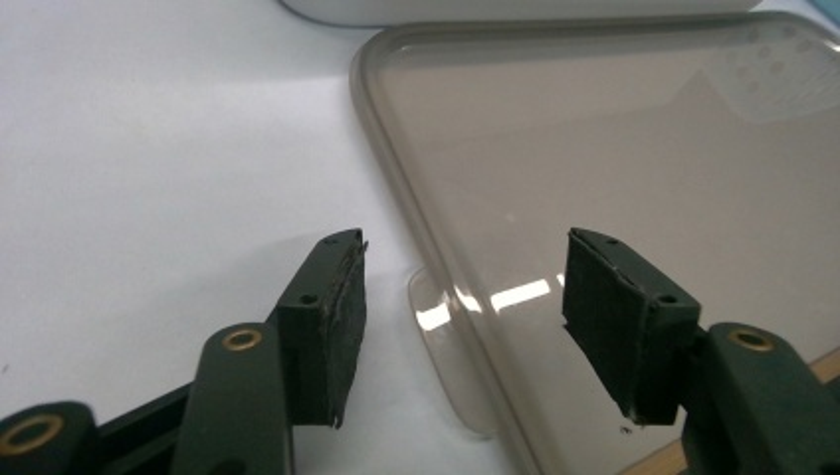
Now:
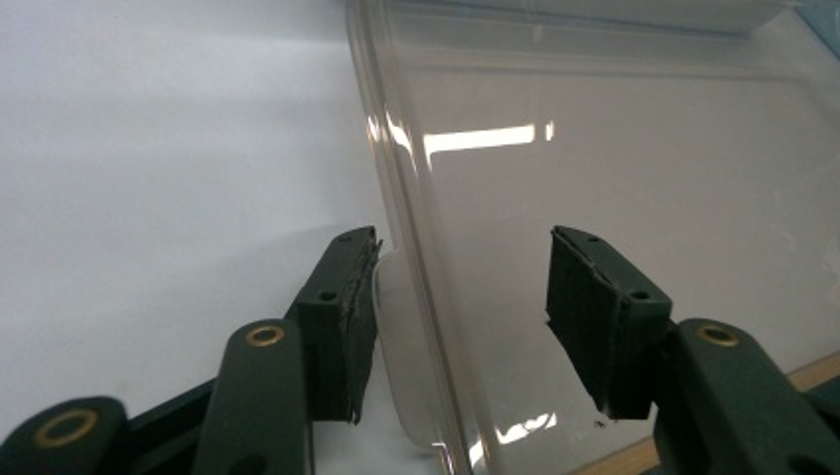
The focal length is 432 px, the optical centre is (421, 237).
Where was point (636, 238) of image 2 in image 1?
[655, 233]
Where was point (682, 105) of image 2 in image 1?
[685, 95]
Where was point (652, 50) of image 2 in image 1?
[649, 43]
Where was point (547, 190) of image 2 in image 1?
[560, 197]
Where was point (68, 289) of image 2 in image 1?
[120, 344]
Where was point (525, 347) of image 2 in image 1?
[556, 354]
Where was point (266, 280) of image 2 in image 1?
hidden
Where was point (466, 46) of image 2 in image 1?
[465, 65]
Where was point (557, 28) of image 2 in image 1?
[552, 35]
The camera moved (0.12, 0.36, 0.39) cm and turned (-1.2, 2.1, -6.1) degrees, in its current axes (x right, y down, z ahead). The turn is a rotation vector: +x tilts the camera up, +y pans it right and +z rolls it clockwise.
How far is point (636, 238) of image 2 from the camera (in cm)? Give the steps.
Same point in image 1: (655, 233)
Lens distortion: small
With the camera's turn undone = (655, 233) rotated by (1.2, -2.1, 6.1) degrees = (634, 248)
Disparity in y = 248 - 238 = 10 px
Pixels from centre = 248 - 237 = 11 px
Depth = (focal length * move down - pixels from centre * move ahead) / disparity = (432 * 0.36 - 11 * 0.39) / 10 = (155.52 - 4.29) / 10 = 151.23 / 10 = 15.1 cm
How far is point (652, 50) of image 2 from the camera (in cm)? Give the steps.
Same point in image 1: (649, 43)
Lens distortion: small
With the camera's turn undone = (649, 43) rotated by (1.2, -2.1, 6.1) degrees = (651, 60)
Disparity in y = 60 - 50 = 10 px
Pixels from centre = 60 - 237 = -177 px
Depth = (focal length * move down - pixels from centre * move ahead) / disparity = (432 * 0.36 - (-177) * 0.39) / 10 = (155.52 - (-69.03)) / 10 = 224.55 / 10 = 22.5 cm
